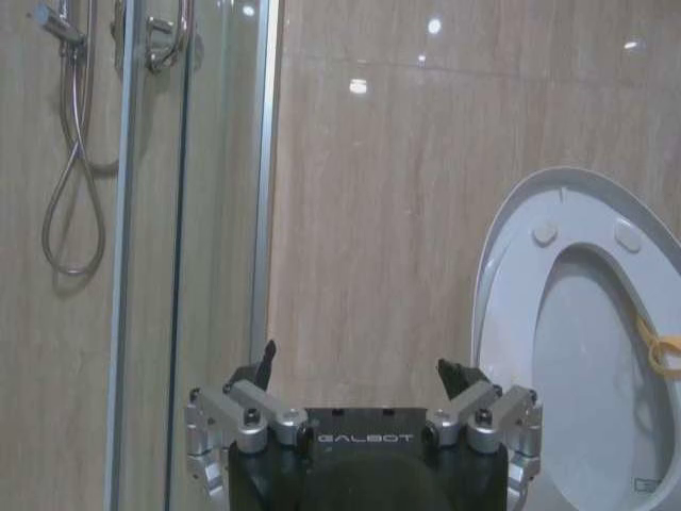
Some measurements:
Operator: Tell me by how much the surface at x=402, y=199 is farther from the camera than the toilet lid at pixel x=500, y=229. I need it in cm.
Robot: 25.0 cm.
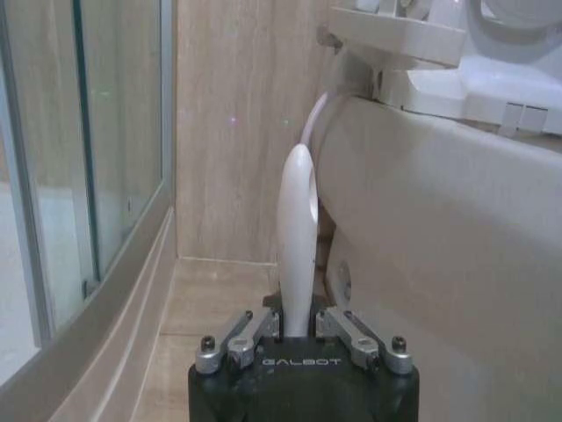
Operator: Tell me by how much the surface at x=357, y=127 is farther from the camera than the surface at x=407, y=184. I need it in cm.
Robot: 10.8 cm.
